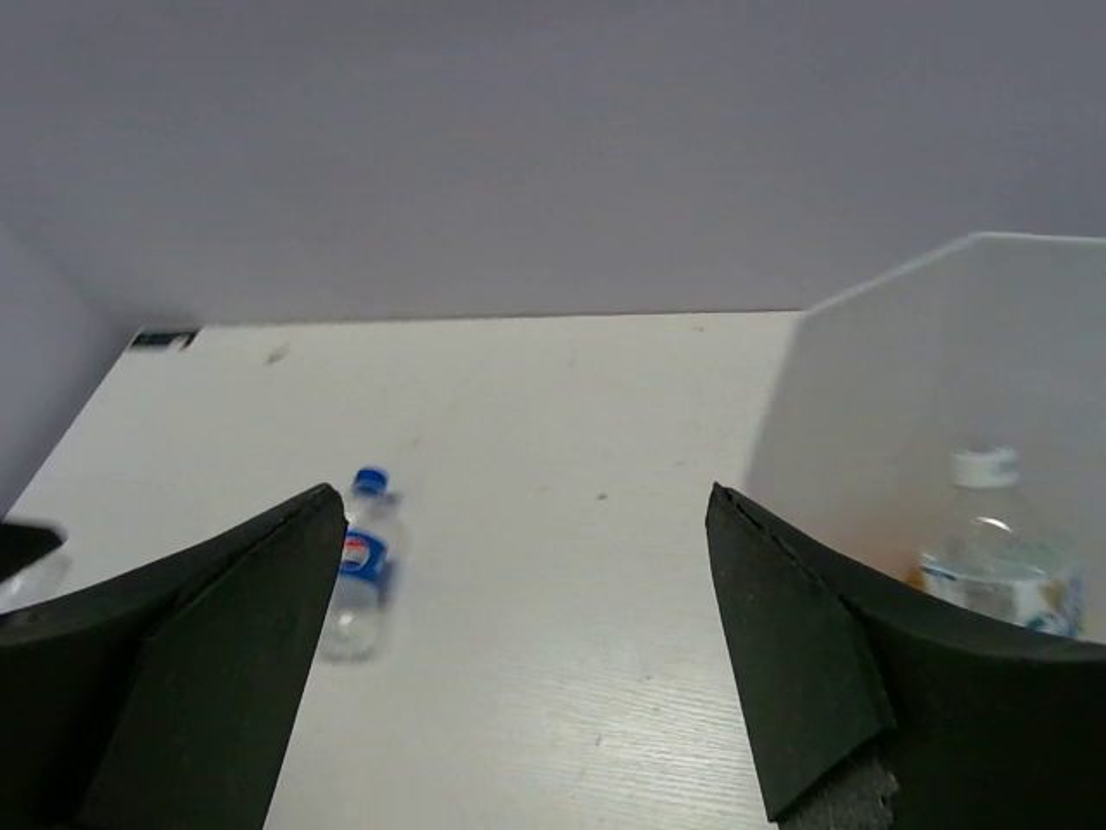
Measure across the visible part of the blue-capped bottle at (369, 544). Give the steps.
Real size ≈ 16.5 cm
Endpoints: (348, 660), (383, 471)
Apparent size = √((383 − 348)² + (660 − 471)²) = 192 px
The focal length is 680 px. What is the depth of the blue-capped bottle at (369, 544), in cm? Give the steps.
Distance from the camera = focal length × real size ÷ apparent size = 680 × 16.5 ÷ 192 = 58.4 cm
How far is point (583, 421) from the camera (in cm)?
64.2
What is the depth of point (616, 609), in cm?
52.5
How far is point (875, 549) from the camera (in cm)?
39.8
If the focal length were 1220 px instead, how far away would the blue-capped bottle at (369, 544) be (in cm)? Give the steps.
Distance from the camera = focal length × real size ÷ apparent size = 1220 × 16.5 ÷ 192 = 104.8 cm
